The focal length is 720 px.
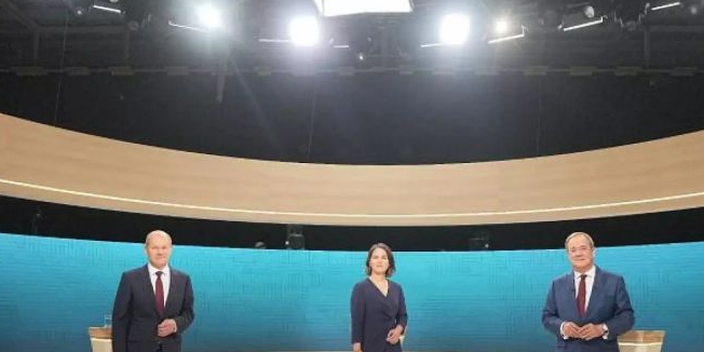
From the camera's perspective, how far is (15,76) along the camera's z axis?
9.34m

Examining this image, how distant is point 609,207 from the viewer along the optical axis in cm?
664

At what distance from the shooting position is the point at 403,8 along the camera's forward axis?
5.51 m

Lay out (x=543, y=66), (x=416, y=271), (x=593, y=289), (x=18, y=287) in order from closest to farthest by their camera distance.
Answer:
(x=593, y=289) < (x=18, y=287) < (x=416, y=271) < (x=543, y=66)

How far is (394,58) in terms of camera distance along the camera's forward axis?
9572mm

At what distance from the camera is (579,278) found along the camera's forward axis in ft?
11.6

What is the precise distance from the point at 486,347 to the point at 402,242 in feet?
5.18

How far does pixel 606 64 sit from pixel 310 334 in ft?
16.8

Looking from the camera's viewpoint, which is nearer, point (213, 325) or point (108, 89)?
point (213, 325)

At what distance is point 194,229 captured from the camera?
8.14 metres

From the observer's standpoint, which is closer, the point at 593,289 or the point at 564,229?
the point at 593,289

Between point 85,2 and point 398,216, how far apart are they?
3.73 meters

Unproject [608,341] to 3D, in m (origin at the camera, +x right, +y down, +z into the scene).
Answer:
(1.22, 0.79, 3.40)

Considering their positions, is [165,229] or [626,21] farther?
[165,229]

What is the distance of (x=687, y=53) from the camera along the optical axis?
8973mm

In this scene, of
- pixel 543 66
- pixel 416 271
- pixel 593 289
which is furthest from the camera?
pixel 543 66

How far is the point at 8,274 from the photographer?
663 cm

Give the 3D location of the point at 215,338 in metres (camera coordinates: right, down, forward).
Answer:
(-1.43, 1.70, 7.58)

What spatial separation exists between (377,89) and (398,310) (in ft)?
19.0

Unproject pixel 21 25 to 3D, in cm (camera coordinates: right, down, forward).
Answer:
(-421, -192, 919)

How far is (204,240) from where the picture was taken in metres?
8.20

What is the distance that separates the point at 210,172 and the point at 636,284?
4378 mm

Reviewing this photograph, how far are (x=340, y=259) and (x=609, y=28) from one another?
3.96 metres
